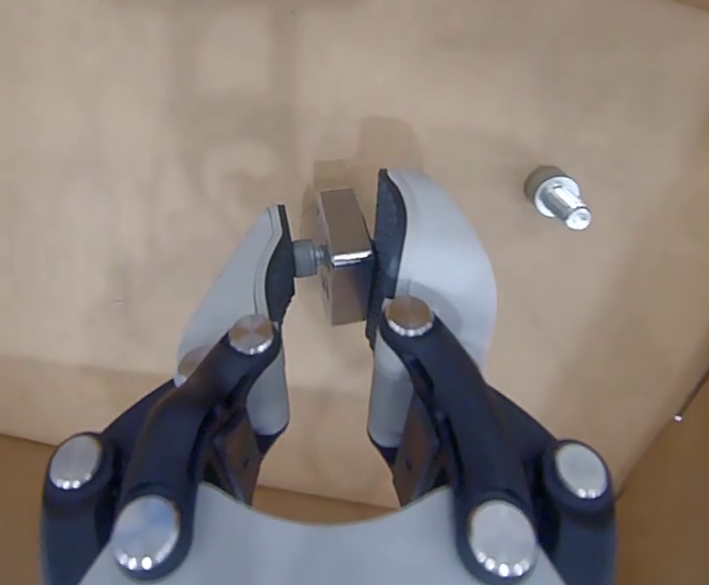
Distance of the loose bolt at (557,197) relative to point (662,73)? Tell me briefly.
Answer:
I'd say 42 millimeters.
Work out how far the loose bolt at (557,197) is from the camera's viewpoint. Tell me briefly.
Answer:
It's roughly 129 millimeters from the lens.
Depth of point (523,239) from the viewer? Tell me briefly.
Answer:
Its depth is about 147 millimeters.
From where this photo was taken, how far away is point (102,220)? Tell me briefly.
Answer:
135 millimeters from the camera.
